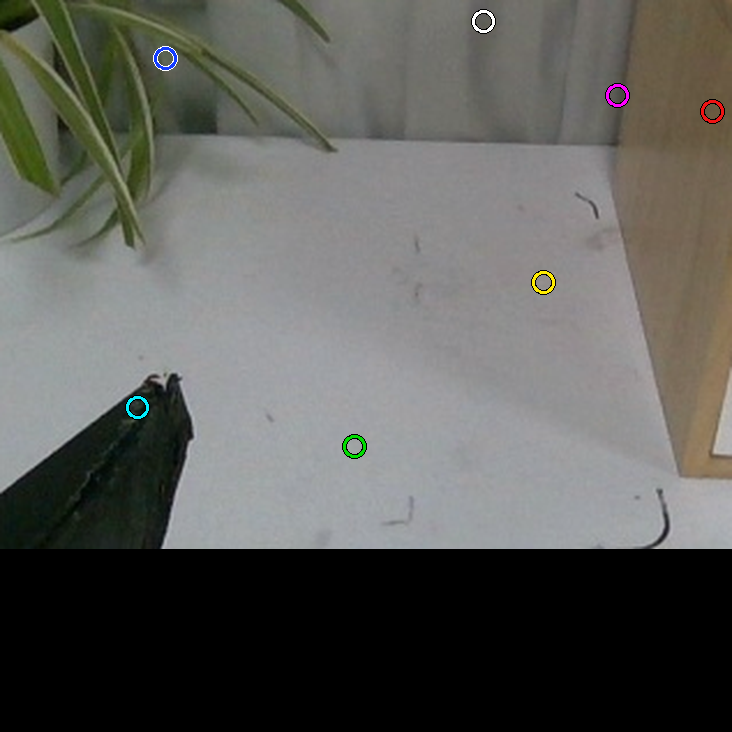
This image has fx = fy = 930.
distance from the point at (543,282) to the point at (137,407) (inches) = 18.9
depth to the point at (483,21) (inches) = 24.8
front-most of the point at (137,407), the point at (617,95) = point at (137,407)
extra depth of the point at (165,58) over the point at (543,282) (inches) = 4.8
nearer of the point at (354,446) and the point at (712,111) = point at (712,111)
